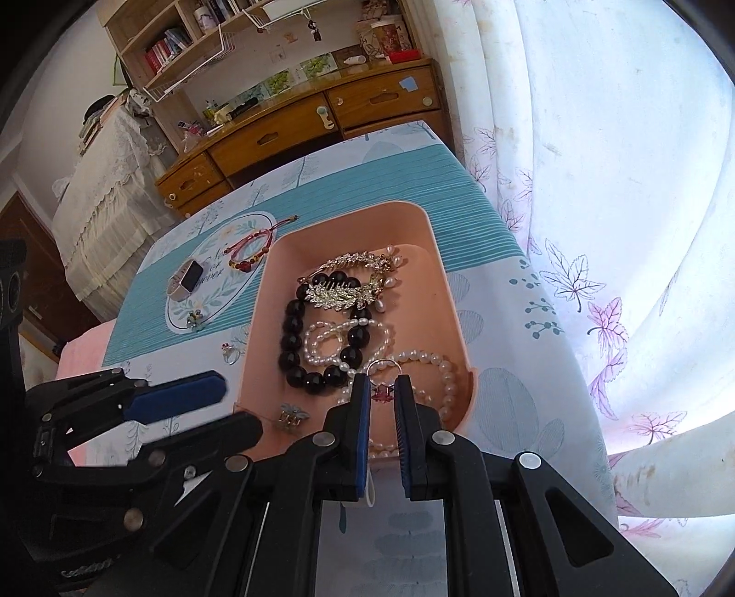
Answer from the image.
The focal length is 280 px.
> Depth comparison between the point at (265,246) and the small clip at (289,415): which is farther?
It would be the point at (265,246).
> Depth comparison between the red stone at (381,391) and the wooden dresser at (293,127): which is farther?
It would be the wooden dresser.
> Depth comparison between the smartwatch at (186,279) and the pink box at (422,298): which is farther?
It would be the smartwatch.
> Depth comparison between the point at (262,200) and the point at (457,97): which is farther?
It would be the point at (457,97).
